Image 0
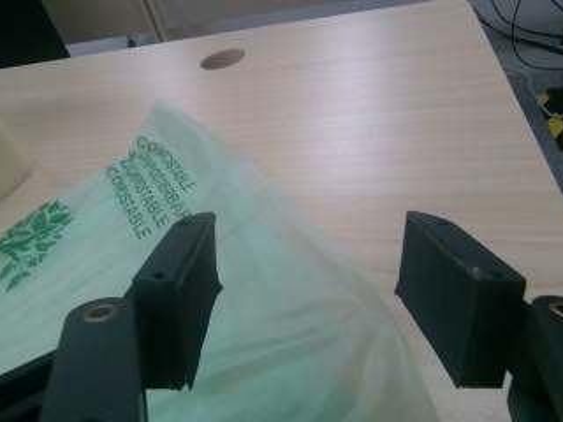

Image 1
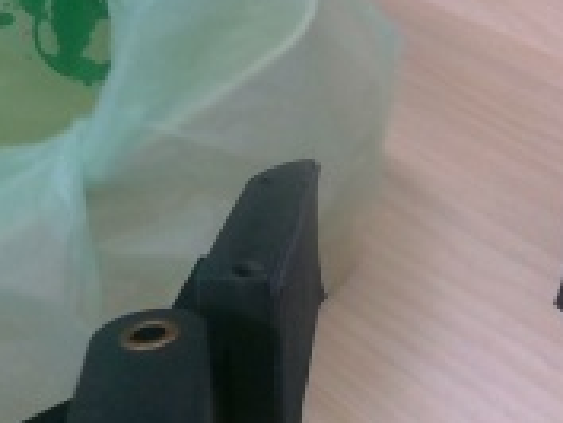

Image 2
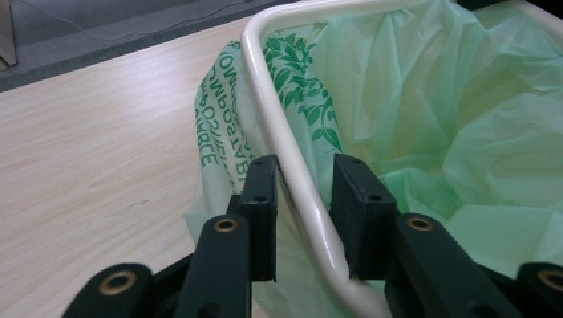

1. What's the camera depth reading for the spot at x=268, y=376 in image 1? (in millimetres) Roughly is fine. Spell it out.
Seventy-seven millimetres
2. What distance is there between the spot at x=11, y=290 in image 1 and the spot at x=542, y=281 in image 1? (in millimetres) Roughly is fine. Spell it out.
Two hundred six millimetres
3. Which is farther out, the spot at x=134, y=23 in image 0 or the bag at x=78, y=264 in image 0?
The spot at x=134, y=23 in image 0
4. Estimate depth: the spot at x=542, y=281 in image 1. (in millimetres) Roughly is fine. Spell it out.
Two hundred eighty-two millimetres
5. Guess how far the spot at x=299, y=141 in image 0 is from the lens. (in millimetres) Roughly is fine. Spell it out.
Two hundred sixty-eight millimetres
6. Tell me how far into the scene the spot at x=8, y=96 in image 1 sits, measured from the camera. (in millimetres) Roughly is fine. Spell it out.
Three hundred four millimetres
